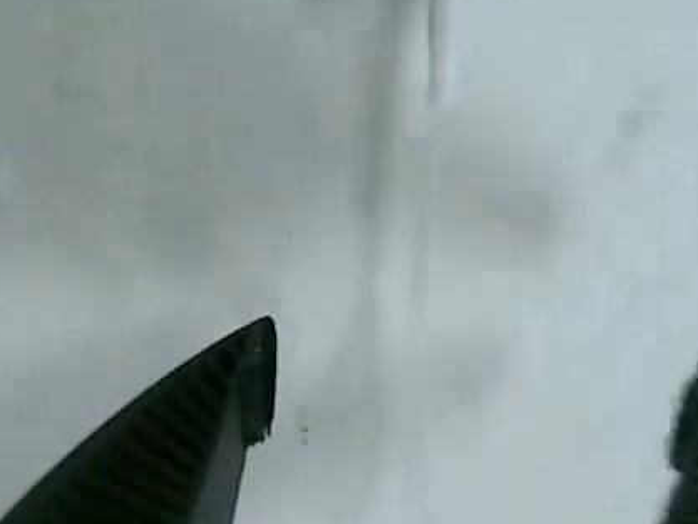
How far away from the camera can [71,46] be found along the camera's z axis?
141mm

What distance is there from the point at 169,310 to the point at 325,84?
5.7cm

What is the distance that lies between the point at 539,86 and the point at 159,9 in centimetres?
7.5

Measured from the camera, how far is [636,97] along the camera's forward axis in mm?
155

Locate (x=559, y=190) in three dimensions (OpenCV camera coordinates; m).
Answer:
(0.044, -0.015, 0.158)

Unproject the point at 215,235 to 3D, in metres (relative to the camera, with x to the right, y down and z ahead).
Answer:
(-0.028, -0.005, 0.154)

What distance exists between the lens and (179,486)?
3.79 inches

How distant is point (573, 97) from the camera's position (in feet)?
0.50

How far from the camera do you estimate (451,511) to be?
17.8cm

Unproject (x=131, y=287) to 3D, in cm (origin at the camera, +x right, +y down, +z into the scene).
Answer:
(-4.5, 0.5, 15.6)

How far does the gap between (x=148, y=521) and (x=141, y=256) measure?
7.4cm

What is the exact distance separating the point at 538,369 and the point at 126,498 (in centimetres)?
10.4

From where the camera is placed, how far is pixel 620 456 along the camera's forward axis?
0.18m

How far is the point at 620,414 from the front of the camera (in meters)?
0.17

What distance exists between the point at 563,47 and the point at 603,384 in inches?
2.93

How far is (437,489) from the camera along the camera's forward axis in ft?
0.58

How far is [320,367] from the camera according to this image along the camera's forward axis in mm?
165

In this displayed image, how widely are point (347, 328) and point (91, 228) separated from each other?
0.187ft
